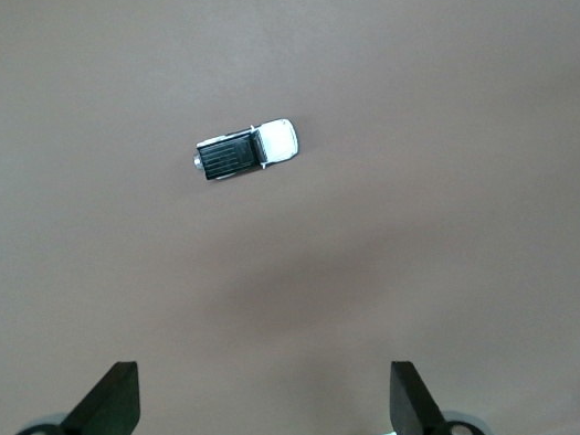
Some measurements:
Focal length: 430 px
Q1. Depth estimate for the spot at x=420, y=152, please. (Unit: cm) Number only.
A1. 57.4

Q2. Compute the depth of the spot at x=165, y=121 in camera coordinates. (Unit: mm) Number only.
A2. 560

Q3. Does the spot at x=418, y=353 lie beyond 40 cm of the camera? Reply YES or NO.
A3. YES

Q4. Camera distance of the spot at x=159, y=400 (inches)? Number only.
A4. 25.7

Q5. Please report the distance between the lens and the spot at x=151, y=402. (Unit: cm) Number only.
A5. 65.4

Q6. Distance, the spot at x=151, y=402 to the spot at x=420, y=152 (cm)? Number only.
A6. 53.9

